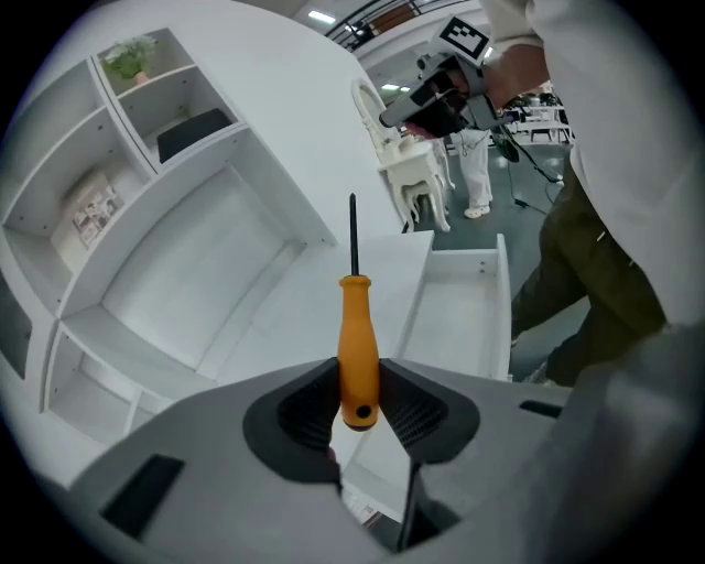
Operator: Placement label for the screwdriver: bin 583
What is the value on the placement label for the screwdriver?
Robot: Bin 583.
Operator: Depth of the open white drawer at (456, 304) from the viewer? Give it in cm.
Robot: 37.0
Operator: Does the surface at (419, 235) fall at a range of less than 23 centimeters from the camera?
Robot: no
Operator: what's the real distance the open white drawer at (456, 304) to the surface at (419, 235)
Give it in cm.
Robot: 20.1
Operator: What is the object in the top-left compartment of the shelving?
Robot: It is a small potted plant with green leaves and pale flowers.
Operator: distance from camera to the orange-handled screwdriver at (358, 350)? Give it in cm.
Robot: 10.4
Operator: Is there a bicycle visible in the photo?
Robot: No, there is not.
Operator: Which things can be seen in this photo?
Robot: The photo shows a screwdriver held in a gripper, a white desk with shelves and an open drawer, a potted plant, a white chair, and people.
